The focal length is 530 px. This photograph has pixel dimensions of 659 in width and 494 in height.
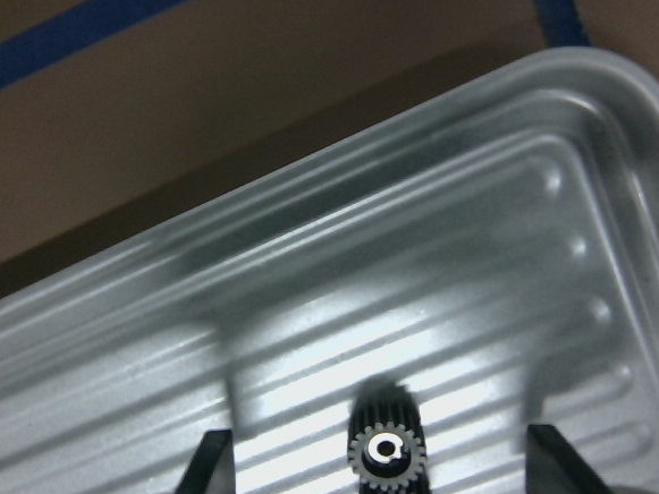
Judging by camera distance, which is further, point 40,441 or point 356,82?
point 40,441

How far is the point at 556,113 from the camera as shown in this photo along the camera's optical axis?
131 mm

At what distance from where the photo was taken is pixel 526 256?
140mm

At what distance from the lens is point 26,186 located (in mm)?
146

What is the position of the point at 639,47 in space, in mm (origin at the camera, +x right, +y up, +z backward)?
(77, 50, -130)

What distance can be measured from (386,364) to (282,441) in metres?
0.04

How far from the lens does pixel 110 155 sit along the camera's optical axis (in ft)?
0.47

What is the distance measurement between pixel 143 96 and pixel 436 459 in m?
0.13

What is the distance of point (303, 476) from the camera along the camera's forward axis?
0.518 feet

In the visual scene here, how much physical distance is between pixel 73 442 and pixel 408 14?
0.508ft

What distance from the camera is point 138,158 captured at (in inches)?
5.62

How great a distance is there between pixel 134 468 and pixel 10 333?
5.4 centimetres

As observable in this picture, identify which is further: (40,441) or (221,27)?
(40,441)

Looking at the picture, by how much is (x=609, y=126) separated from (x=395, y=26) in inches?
2.32

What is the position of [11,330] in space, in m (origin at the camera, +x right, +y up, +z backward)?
(-0.090, -0.024, -0.151)

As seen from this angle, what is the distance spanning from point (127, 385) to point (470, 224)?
108 millimetres

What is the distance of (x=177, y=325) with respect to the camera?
0.15 meters

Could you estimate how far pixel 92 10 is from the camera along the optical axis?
136 millimetres

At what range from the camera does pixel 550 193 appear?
136mm

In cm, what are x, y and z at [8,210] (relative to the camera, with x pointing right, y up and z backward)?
(-8.9, 1.0, -14.8)
